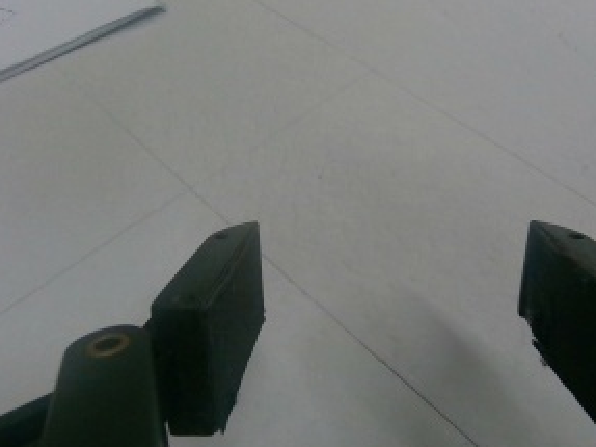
depth of the bare white counter seen at (412, 188)
I need it in m. Roughly is fine. Just the number. 0.15
What depth would a depth sensor at the camera report for pixel (459, 61)? I need it in m. Roughly is fine. Just the number. 0.19
Compare the depth of pixel (408, 362) and pixel (117, 129). Which is farther? pixel (117, 129)
How far does pixel (403, 329) lie from the point of view of this shot? I need it in m. Roughly is fine. Just the number. 0.12
Find the depth of pixel (354, 129). I need it in m. Roughly is fine. Just the number. 0.17
